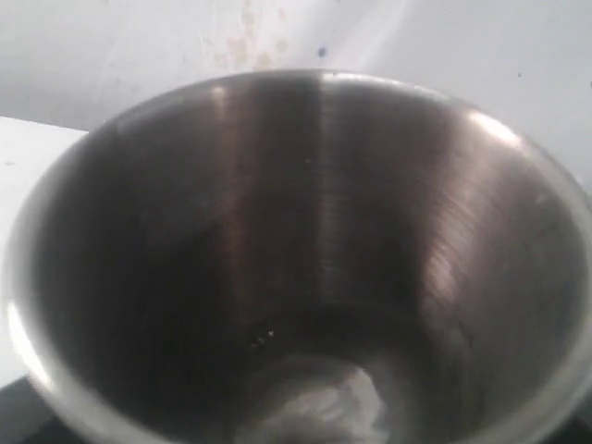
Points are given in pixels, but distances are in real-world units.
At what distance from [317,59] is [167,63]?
18.6 cm

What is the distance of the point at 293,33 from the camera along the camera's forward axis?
1.767ft

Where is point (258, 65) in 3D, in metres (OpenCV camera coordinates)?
(-0.044, -0.168, 0.562)

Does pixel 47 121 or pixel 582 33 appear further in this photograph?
pixel 47 121

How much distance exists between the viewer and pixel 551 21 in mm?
511

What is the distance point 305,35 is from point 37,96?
360mm

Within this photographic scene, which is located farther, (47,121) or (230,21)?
(47,121)

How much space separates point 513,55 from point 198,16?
1.214 ft

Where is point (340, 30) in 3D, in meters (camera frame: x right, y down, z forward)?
(0.054, -0.199, 0.533)

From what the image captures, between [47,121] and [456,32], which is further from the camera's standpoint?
[47,121]

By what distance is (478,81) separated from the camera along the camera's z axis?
0.555 meters

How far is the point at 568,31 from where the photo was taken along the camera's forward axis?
516mm

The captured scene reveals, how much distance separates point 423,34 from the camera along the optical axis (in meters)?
0.528

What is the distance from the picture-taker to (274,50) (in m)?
0.551

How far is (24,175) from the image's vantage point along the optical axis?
1.613ft

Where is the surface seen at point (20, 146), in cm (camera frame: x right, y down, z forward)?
(-32.1, -6.5, 53.9)

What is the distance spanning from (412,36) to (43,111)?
18.99 inches

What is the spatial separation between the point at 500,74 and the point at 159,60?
414mm

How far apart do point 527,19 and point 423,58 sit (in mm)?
116

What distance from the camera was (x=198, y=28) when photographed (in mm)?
543

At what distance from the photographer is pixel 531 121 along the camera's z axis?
1.904ft
